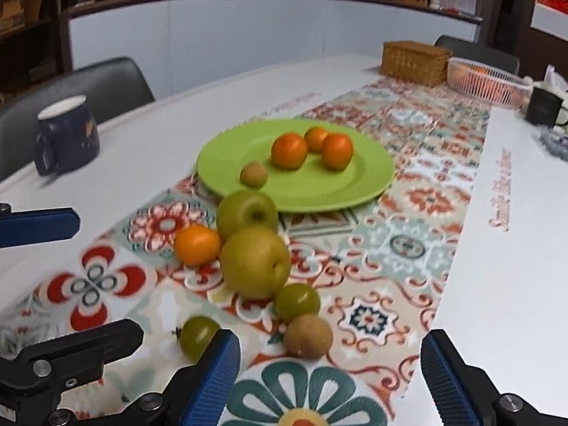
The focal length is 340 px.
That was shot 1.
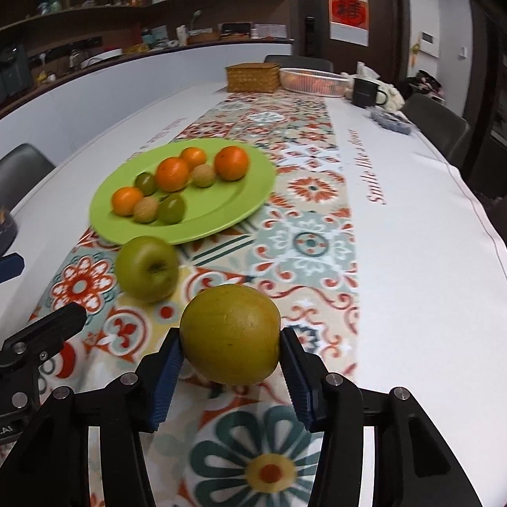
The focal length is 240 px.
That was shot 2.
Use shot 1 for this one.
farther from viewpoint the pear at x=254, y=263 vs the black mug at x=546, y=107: black mug
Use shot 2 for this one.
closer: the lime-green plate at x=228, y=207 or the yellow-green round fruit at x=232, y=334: yellow-green round fruit
